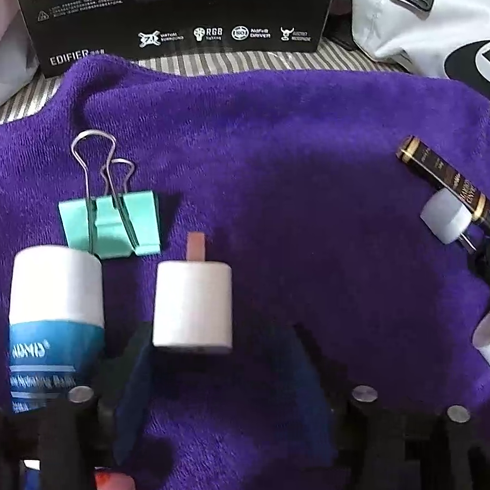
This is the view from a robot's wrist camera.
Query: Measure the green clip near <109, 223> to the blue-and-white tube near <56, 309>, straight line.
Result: 46 mm
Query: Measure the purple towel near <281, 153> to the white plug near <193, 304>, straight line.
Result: 100 mm
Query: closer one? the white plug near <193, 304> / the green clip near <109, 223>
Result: The white plug
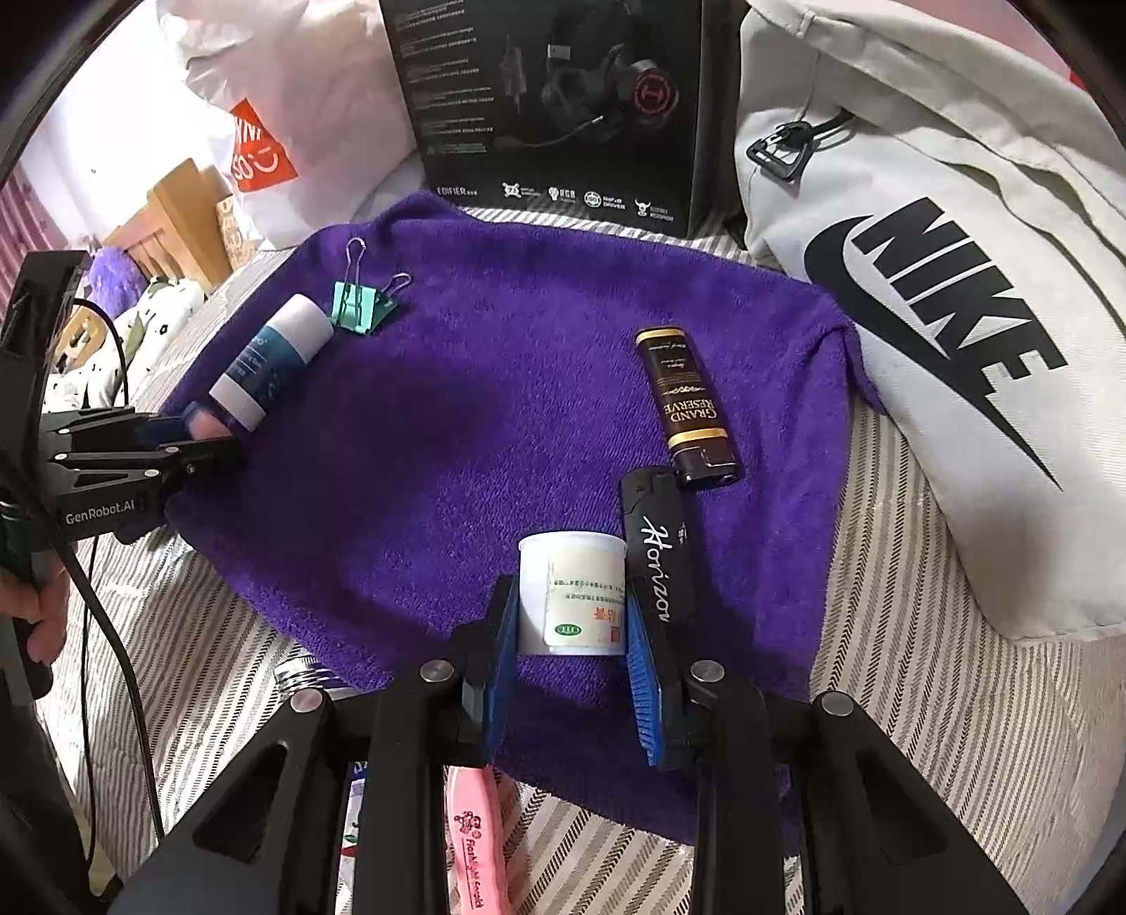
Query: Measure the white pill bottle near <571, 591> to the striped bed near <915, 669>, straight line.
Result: 142 mm
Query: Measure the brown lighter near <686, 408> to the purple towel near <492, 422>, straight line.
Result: 79 mm
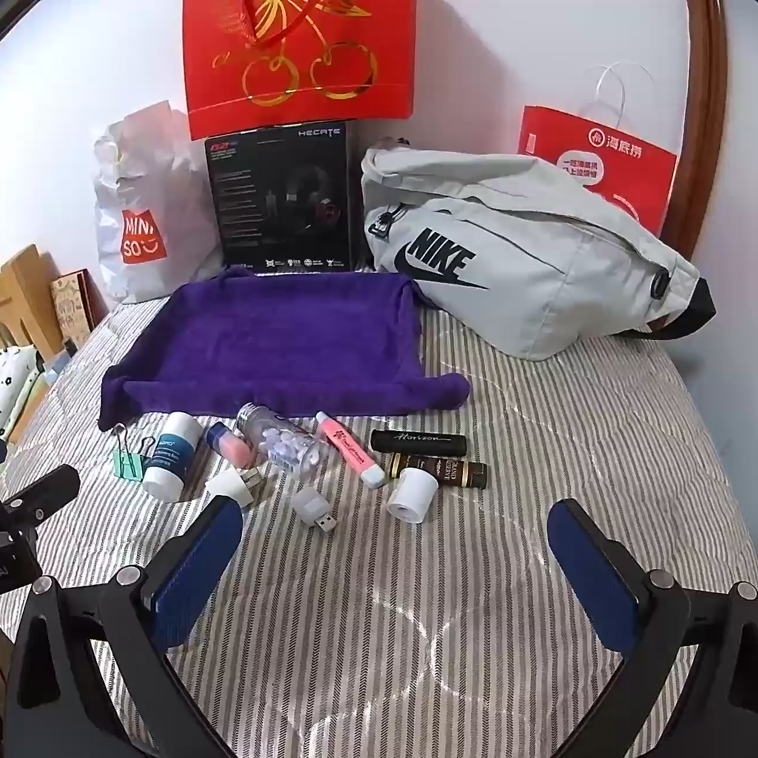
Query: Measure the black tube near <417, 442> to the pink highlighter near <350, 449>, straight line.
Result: 56 mm
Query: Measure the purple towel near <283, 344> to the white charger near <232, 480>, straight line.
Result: 190 mm
